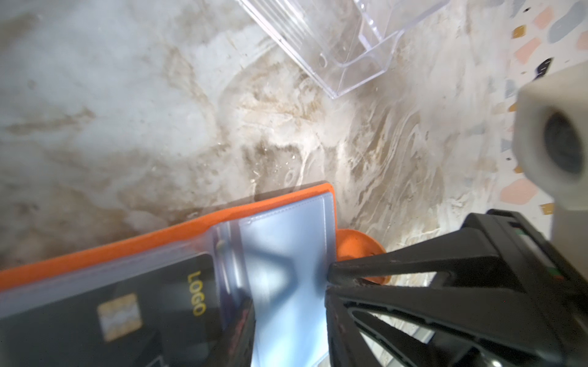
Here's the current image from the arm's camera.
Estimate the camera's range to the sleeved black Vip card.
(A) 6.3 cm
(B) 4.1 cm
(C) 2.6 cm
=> A
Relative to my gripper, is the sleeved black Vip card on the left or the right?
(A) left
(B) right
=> A
